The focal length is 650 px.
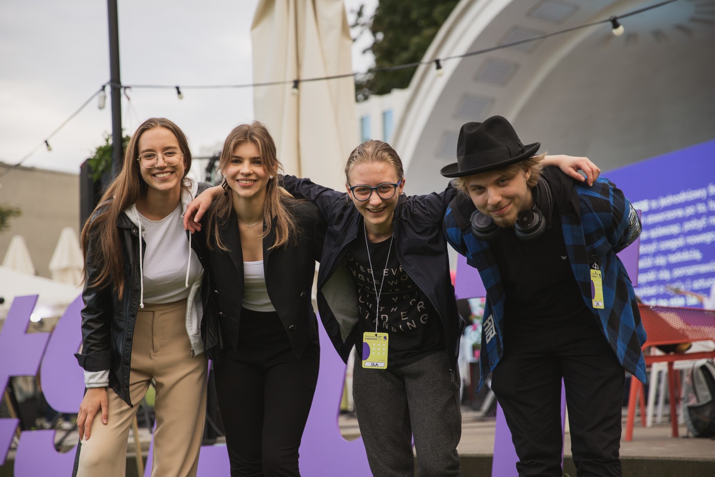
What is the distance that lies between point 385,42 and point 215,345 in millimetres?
19432

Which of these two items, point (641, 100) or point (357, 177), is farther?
point (641, 100)

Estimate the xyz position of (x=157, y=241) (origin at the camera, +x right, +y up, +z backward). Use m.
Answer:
(-0.97, -0.02, -3.16)

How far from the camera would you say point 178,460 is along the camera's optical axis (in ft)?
10.4

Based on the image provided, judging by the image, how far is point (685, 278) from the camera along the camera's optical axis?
8.55 meters

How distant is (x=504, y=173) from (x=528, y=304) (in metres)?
0.58

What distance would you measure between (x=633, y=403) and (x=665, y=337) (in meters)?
0.96

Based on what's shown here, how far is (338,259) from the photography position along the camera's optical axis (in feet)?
9.70

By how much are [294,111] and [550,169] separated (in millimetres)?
3338

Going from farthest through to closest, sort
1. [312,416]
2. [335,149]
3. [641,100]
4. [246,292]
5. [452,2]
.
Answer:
[452,2] > [641,100] > [335,149] > [312,416] > [246,292]

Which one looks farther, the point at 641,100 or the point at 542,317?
the point at 641,100

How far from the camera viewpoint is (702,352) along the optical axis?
4828mm

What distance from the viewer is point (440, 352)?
288cm

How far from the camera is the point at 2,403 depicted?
24.0ft

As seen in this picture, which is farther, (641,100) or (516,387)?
(641,100)

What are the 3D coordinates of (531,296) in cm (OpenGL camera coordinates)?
(71, -24, -267)

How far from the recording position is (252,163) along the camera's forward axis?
9.99 feet

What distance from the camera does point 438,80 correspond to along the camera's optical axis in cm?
1052

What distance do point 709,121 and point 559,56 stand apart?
9.56 ft

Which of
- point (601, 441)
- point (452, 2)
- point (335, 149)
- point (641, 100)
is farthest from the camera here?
point (452, 2)

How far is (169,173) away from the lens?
10.2 ft

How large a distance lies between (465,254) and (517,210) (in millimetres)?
418

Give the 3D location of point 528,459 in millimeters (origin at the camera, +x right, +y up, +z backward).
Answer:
(705, -914, -2691)
